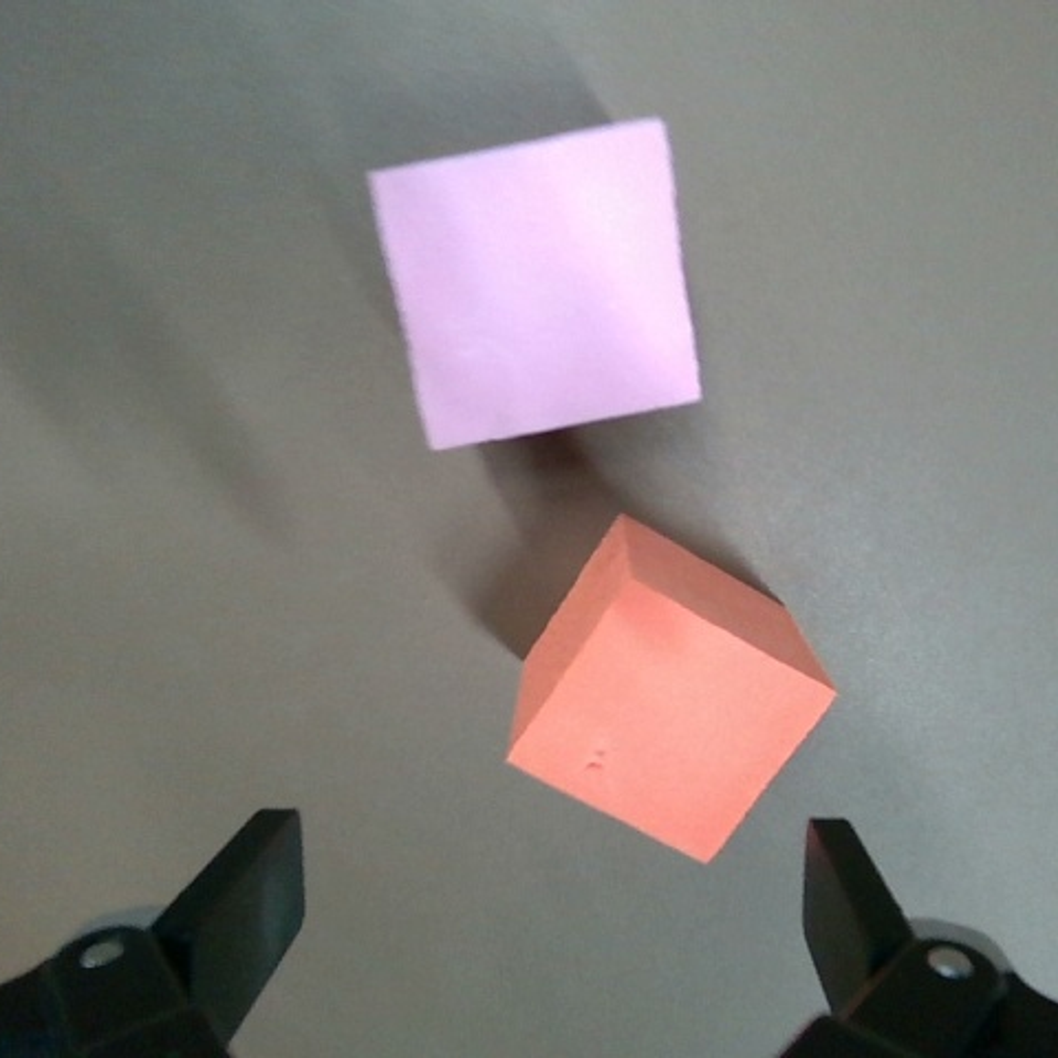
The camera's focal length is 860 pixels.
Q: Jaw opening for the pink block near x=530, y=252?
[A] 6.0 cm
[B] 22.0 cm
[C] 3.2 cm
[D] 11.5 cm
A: [A]
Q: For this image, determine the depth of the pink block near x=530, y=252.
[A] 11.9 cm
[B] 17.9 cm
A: [B]
